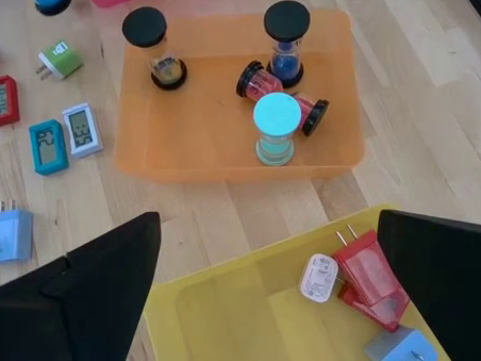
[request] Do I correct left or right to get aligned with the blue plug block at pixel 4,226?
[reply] Left.
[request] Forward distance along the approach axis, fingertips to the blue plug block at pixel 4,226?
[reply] Approx. 239 millimeters.
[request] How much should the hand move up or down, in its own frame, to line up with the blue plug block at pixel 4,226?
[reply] 141 millimeters down.
